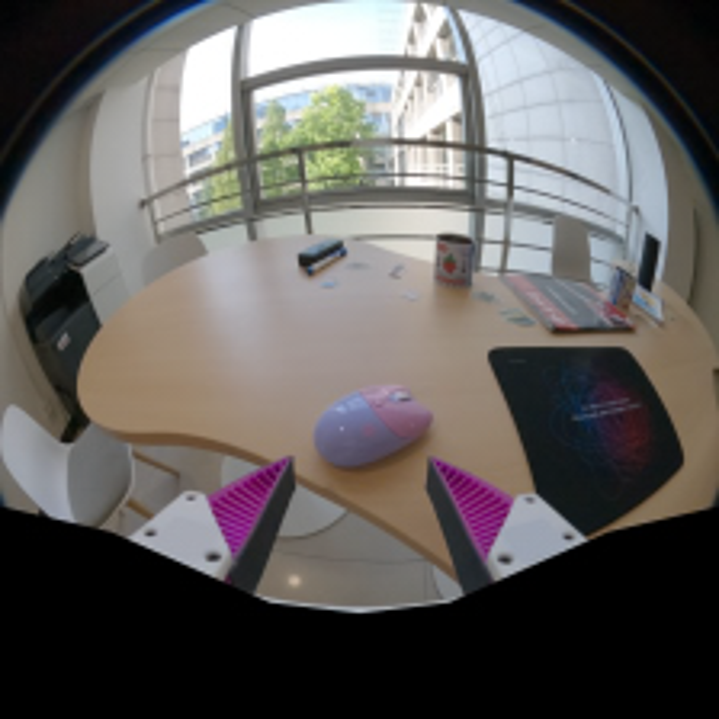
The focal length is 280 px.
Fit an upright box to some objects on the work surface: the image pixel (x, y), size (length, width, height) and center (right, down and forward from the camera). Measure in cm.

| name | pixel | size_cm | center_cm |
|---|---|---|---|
| pink and purple computer mouse | [367, 425] | [8.9, 5.8, 3.6] | [1.0, 5.8, 22.7] |

